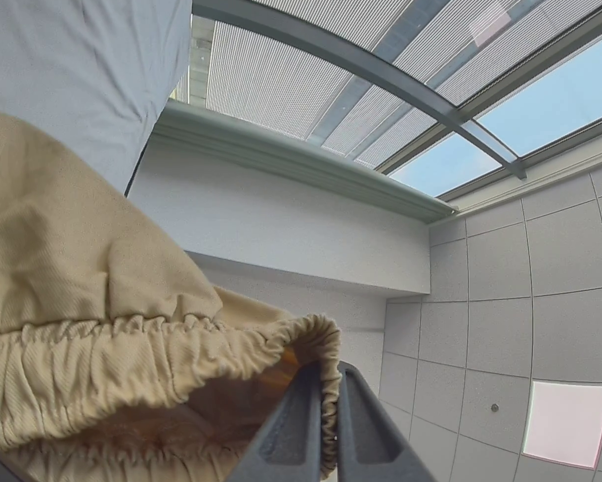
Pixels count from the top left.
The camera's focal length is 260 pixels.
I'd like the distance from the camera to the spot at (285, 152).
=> The distance between the lens and the spot at (285, 152) is 1.75m.
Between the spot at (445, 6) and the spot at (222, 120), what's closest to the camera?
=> Out of the spot at (445, 6) and the spot at (222, 120), closest to the camera is the spot at (445, 6).
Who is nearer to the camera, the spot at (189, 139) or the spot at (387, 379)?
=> Of the two, the spot at (189, 139) and the spot at (387, 379), the one nearest the camera is the spot at (189, 139).
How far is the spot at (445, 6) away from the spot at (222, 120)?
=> Measured in 3D, the distance from the spot at (445, 6) to the spot at (222, 120) is 1.41m.
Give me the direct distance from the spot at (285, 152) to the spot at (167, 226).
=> A straight line from the spot at (285, 152) to the spot at (167, 226) would be 0.98m long.
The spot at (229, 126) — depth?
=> The camera is separated from the spot at (229, 126) by 1.56m.
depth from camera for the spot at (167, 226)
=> The estimated depth of the spot at (167, 226) from the camera is 1.69m.
